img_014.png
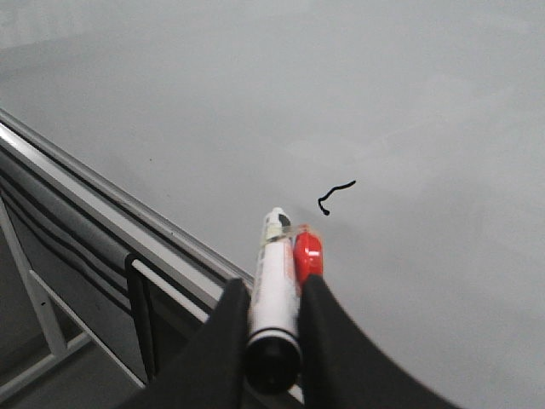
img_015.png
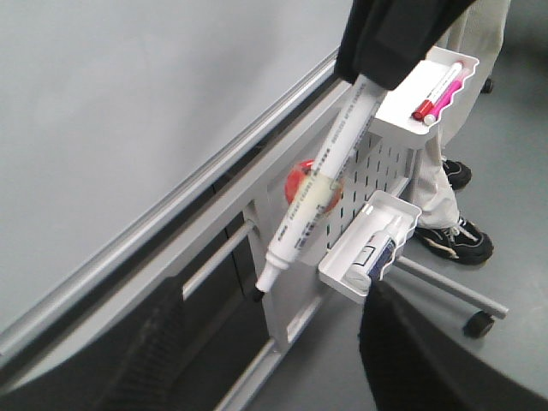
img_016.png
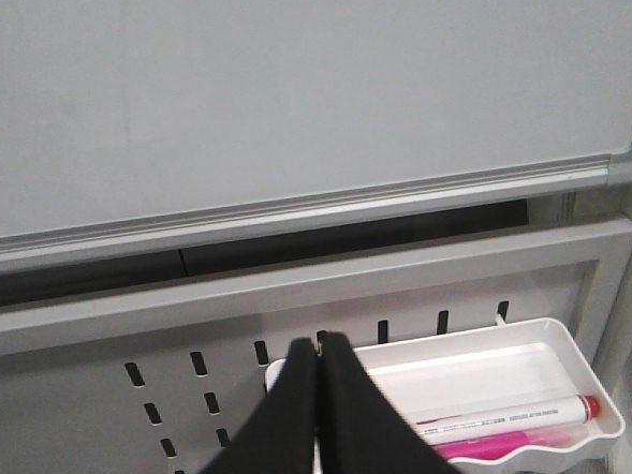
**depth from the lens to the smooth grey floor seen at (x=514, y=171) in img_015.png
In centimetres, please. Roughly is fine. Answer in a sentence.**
By my estimate, the smooth grey floor seen at (x=514, y=171) in img_015.png is 144 cm from the camera.

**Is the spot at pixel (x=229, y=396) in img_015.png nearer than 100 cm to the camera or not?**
yes

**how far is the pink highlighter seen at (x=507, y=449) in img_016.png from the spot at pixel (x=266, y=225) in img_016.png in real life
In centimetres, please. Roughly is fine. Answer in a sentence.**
The spot at pixel (x=266, y=225) in img_016.png and the pink highlighter seen at (x=507, y=449) in img_016.png sit about 19 cm from each other.

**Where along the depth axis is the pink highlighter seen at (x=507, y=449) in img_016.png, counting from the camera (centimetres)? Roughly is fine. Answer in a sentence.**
The depth of the pink highlighter seen at (x=507, y=449) in img_016.png is 31 cm.

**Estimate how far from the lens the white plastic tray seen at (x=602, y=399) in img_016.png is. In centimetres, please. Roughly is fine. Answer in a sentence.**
The distance from the camera to the white plastic tray seen at (x=602, y=399) in img_016.png is 32 cm.

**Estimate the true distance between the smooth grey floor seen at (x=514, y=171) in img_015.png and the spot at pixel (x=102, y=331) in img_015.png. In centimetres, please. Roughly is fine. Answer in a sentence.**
Measured point to point, the smooth grey floor seen at (x=514, y=171) in img_015.png and the spot at pixel (x=102, y=331) in img_015.png are 149 cm apart.

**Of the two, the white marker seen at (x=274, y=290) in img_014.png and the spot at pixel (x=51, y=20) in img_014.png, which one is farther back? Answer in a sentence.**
Between the white marker seen at (x=274, y=290) in img_014.png and the spot at pixel (x=51, y=20) in img_014.png, the one lying at greater depth is the spot at pixel (x=51, y=20) in img_014.png.

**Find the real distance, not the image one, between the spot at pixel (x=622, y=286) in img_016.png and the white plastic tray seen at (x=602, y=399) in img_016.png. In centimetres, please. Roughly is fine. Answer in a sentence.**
The 3D distance between the spot at pixel (x=622, y=286) in img_016.png and the white plastic tray seen at (x=602, y=399) in img_016.png comes to 8 cm.

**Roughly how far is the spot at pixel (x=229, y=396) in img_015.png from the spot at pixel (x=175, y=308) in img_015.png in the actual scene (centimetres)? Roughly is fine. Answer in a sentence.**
Going straight from the spot at pixel (x=229, y=396) in img_015.png to the spot at pixel (x=175, y=308) in img_015.png covers 53 cm.

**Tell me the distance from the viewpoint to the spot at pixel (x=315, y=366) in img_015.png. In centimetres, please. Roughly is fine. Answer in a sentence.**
From the lens, the spot at pixel (x=315, y=366) in img_015.png is about 103 cm away.

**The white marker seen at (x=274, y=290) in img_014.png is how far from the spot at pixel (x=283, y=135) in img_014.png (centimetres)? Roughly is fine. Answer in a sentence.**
Taking depth into account, the spot at pixel (x=283, y=135) in img_014.png and the white marker seen at (x=274, y=290) in img_014.png are 18 cm apart.

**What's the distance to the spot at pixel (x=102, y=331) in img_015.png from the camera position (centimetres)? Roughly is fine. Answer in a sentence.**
The spot at pixel (x=102, y=331) in img_015.png has a depth from the camera of 28 cm.

